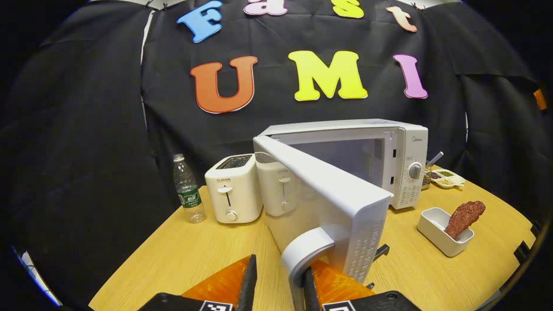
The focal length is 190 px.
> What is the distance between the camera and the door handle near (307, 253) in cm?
10.8
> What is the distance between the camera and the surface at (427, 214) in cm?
32.8
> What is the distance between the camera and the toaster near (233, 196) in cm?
44.0
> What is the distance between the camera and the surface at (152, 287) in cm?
21.8
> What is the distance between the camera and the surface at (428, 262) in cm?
20.9
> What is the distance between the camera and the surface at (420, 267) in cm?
20.7
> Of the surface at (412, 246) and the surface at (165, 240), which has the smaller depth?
surface at (412, 246)
